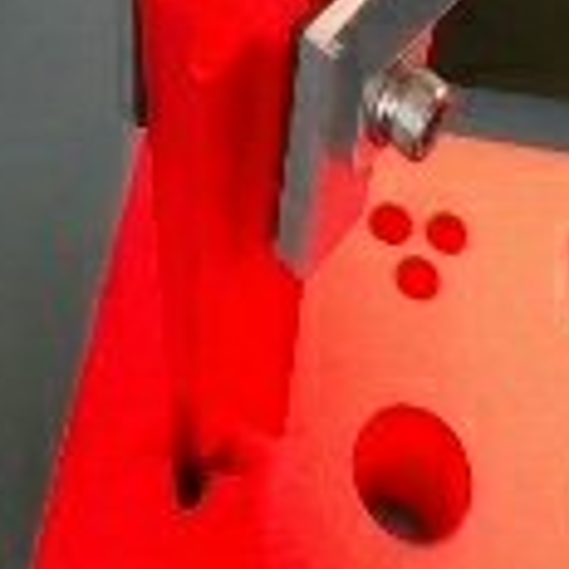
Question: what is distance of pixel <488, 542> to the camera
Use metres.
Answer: around 0.232 metres

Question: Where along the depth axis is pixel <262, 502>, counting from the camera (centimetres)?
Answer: around 23.2 centimetres

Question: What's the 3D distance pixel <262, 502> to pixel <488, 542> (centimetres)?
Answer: around 6.6 centimetres

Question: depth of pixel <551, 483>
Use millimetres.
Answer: around 242 millimetres

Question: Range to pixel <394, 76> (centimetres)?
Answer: around 11.5 centimetres

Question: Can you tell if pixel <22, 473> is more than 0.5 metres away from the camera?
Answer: no

